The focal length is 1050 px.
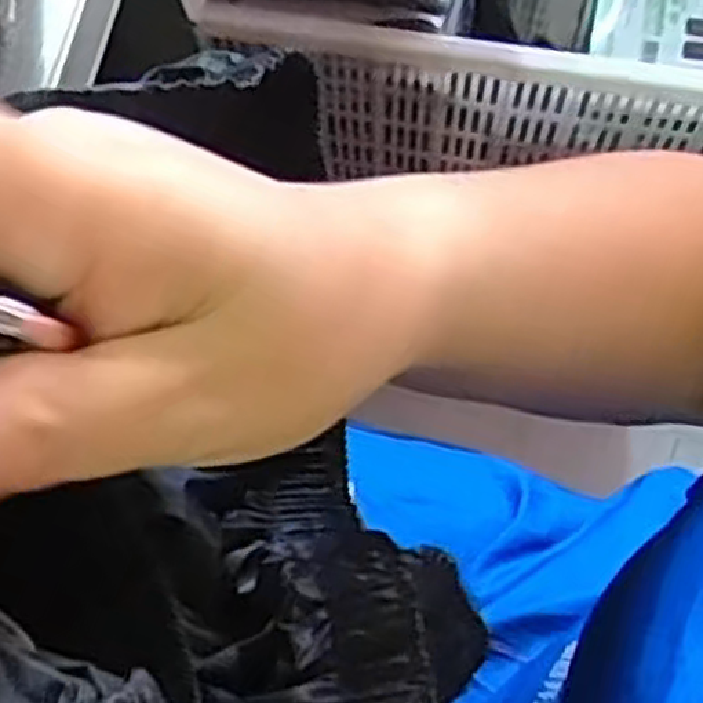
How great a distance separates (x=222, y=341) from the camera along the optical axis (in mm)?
169

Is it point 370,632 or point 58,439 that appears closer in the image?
point 58,439

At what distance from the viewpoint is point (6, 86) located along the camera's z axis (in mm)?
429

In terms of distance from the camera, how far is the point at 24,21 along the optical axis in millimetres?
430

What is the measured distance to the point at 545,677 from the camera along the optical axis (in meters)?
0.450

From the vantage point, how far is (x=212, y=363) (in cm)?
16.8

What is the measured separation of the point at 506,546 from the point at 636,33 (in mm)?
692

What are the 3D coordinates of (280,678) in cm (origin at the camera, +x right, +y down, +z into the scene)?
(-1.7, 7.6, 25.6)

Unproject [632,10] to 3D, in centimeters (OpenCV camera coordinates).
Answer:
(29.3, -35.6, 107.3)

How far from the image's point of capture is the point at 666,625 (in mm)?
303

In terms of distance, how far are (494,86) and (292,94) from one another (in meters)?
0.779

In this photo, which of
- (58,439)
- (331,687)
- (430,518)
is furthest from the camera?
(430,518)

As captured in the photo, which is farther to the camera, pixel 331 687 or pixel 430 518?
pixel 430 518

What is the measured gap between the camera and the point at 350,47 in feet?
3.276

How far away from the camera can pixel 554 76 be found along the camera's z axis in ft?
3.242

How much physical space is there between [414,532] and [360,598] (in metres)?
0.317

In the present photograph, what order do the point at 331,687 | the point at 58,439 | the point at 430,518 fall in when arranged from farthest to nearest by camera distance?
1. the point at 430,518
2. the point at 331,687
3. the point at 58,439

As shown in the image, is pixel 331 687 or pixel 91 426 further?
pixel 331 687

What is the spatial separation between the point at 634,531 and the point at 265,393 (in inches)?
16.40

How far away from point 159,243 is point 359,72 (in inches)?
39.38

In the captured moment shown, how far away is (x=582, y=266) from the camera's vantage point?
0.930 ft

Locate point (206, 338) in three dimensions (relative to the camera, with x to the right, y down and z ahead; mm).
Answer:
(-23, -2, 168)

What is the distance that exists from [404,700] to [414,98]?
3.165ft
